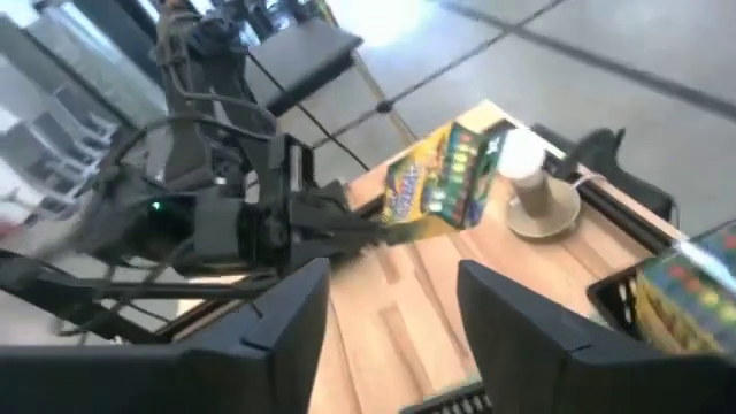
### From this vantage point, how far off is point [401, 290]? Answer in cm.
I'd say 54.6cm.

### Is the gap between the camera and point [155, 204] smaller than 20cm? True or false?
False

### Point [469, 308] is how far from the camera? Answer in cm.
Looks like 9.6cm.

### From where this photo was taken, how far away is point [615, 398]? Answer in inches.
Its depth is about 1.9in.

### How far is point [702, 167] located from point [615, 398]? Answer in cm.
That's roughly 182.9cm.

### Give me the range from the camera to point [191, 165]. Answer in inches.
About 14.5in from the camera.

